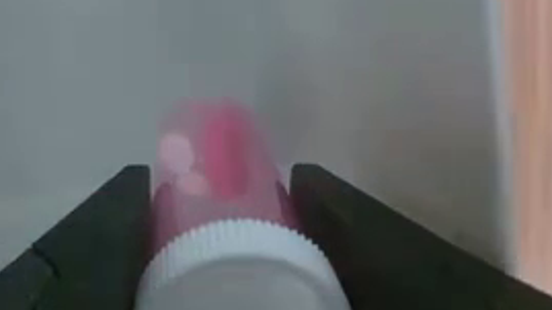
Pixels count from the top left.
How far is the pink-filled bottle near column 237, row 304 from me, looking through this camera? Report lengths in mm.
About 74 mm
If I'm looking through this camera, how far away is the spot at column 130, row 54? Report lengths in mm.
About 140 mm
depth from camera for the spot at column 195, row 179
Report lengths in mm.
About 92 mm
Which object has the greater depth, the spot at column 310, row 206 or the spot at column 257, row 292?
The spot at column 310, row 206
Depth of the spot at column 514, row 118 from the viewer? Report lengths in mm.
About 161 mm
From where this photo was taken, how far away is the spot at column 62, row 206? Report lengths in mm.
About 147 mm
